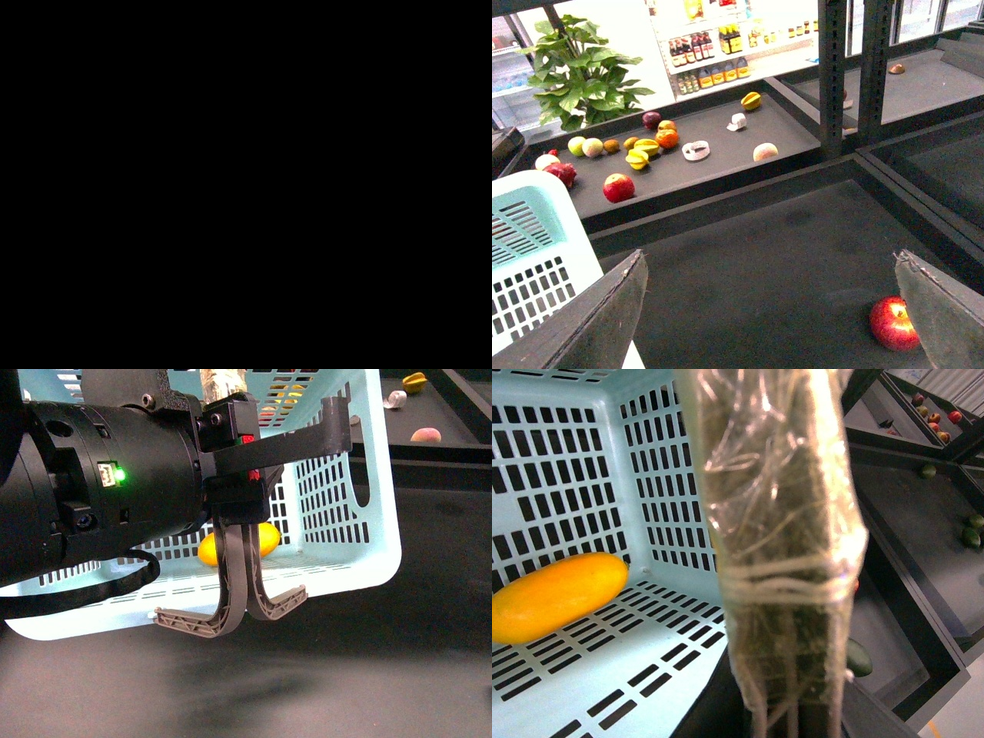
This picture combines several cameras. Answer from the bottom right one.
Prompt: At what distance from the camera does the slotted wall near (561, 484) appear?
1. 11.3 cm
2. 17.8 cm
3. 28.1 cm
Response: 3.

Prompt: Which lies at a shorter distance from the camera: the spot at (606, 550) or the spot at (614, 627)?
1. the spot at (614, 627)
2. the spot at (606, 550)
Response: 1.

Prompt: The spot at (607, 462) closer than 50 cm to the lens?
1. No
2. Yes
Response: 2.

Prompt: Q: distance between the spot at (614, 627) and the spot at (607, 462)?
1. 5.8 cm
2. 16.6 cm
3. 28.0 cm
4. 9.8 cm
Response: 2.

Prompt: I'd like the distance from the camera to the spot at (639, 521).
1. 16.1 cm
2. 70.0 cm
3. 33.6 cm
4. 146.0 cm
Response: 3.

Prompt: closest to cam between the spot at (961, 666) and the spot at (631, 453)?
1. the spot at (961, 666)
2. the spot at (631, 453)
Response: 2.

